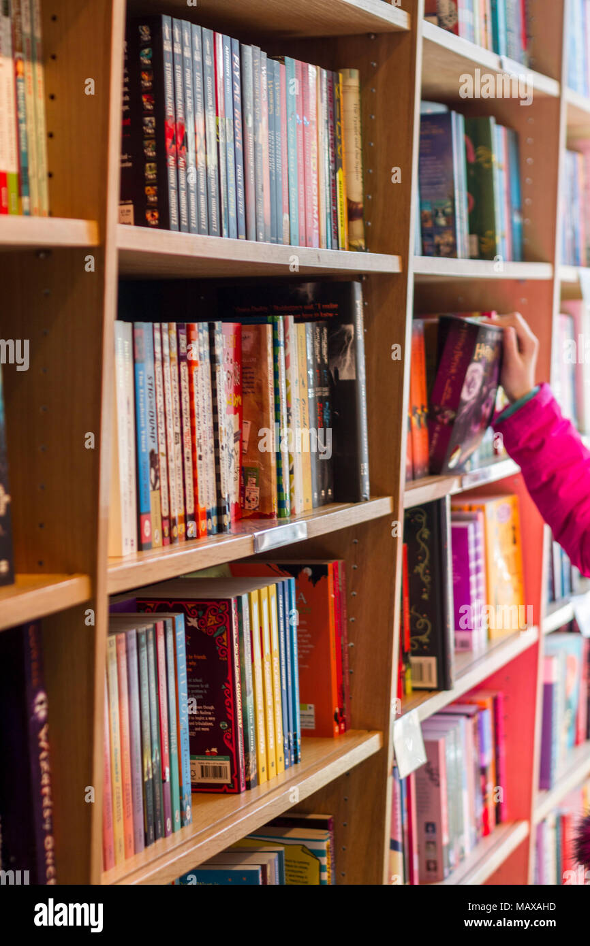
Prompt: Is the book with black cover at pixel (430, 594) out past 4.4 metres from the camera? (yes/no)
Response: No.

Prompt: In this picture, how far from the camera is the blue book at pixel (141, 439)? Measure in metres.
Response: Looks like 1.40 metres.

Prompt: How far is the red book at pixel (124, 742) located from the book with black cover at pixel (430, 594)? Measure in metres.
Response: Estimated: 0.68 metres.

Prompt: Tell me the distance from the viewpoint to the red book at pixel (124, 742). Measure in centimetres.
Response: Looks like 138 centimetres.

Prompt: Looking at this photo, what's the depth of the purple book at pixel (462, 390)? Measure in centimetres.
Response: 195 centimetres, roughly.

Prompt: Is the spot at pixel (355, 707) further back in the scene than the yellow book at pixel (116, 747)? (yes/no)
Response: Yes.

